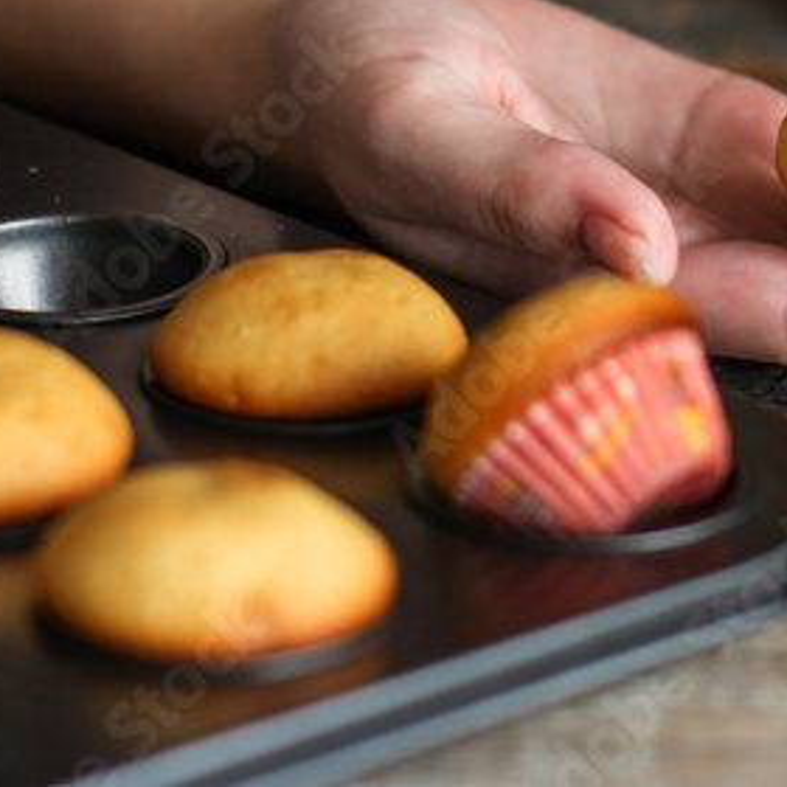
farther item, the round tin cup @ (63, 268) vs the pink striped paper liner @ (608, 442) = round tin cup
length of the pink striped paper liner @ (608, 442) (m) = 0.04
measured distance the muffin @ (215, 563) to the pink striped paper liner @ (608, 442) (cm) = 6
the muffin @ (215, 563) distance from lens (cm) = 36
